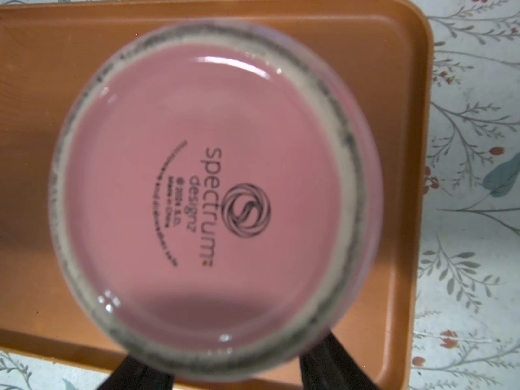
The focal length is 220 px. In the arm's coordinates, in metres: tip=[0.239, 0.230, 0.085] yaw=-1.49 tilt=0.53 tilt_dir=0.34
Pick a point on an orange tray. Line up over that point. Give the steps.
Orange tray: at (27, 54)
Going straight down, the gripper lands at: (251, 264)
Offset right in the picture: about -0.195 m
Offset up in the picture: about 0.168 m
Picture right, in the arm's axes = (cos(yaw), sin(yaw)) = (cos(-1.49), sin(-1.49)) = (0.081, -0.997)
Picture up, in the arm's axes = (-sin(yaw), cos(yaw)) = (0.997, 0.081)
Move = offset right * picture right + offset up * picture up = -0.195 * (0.081, -0.997) + 0.168 * (0.997, 0.081) = (0.152, 0.208) m
New position = tip + move = (0.239, 0.230) + (0.152, 0.208) = (0.391, 0.438) m
Length of the move = sqrt(0.152^2 + 0.208^2) = 0.258 m
Lined up before moving (within 0.02 m)? 0.258 >= 0.02, so no
